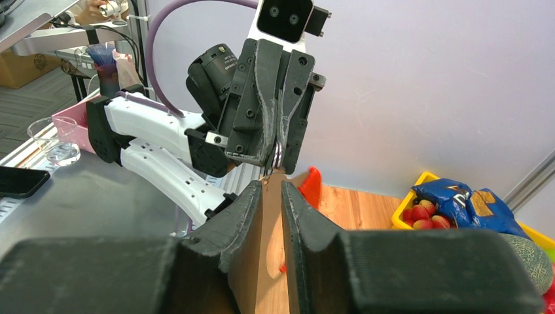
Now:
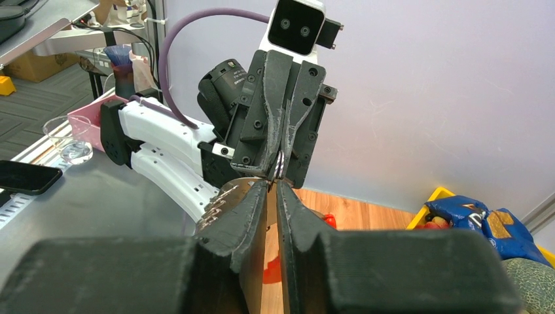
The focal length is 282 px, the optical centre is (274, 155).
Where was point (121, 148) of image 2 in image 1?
[110, 145]
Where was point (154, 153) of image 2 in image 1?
[144, 149]
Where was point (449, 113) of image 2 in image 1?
[431, 99]
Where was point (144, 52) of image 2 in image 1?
[128, 49]
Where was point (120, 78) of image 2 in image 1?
[105, 78]
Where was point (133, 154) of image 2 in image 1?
[122, 150]
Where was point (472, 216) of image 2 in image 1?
[456, 197]
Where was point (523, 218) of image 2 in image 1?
[505, 196]
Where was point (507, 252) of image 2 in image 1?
[490, 229]
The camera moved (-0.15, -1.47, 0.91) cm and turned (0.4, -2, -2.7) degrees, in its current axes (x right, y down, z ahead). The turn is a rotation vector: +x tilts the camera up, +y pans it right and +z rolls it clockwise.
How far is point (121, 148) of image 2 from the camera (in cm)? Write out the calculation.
Match in image 1: (110, 145)
Lens distortion: small
With the camera's turn undone = (110, 145) rotated by (-0.4, 2, 2.7) degrees = (124, 140)
Disparity in y = 140 - 148 = -8 px, too small to triangulate
Depth by eye: about 45.8 cm
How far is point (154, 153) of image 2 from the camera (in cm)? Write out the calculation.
Match in image 1: (144, 149)
Lens distortion: small
With the camera's turn undone = (144, 149) rotated by (-0.4, 2, 2.7) degrees = (156, 145)
Disparity in y = 145 - 153 = -8 px, too small to triangulate
Depth by eye: about 46.9 cm
